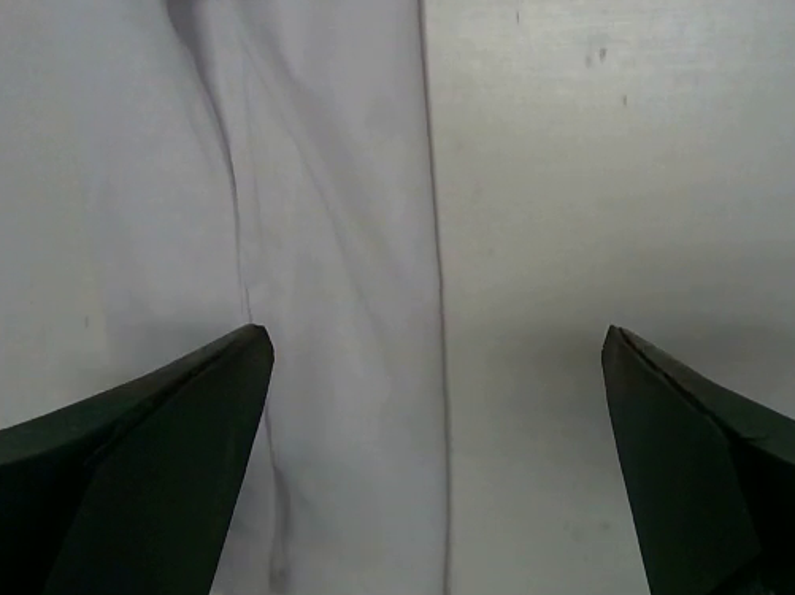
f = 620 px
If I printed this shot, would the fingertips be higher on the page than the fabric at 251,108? No.
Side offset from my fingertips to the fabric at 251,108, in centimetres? Left by 10.5 centimetres.
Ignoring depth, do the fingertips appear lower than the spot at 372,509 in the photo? No.
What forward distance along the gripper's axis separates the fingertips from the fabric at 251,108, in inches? 7.4 inches.
